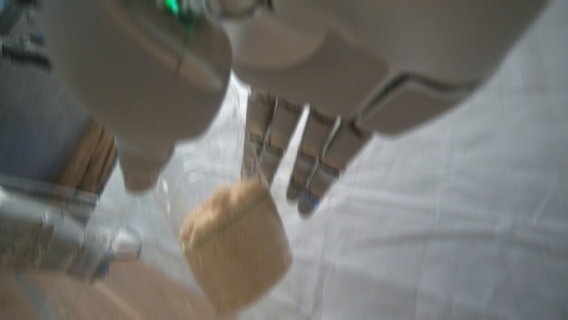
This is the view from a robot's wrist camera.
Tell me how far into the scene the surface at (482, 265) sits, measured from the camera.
34.2 cm

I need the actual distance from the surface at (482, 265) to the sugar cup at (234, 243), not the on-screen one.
46.2 cm

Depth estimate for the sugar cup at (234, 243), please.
10.7 cm

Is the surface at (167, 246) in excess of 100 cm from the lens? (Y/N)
N

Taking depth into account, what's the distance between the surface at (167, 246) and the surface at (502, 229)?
81.2 cm

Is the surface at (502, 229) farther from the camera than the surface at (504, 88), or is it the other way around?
The surface at (504, 88)

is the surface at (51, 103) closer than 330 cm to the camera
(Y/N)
Y

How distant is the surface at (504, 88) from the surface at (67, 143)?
233.2 cm

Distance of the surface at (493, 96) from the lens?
41.9 cm

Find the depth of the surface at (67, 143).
148.4 cm

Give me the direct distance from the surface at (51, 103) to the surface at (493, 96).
227.1 cm

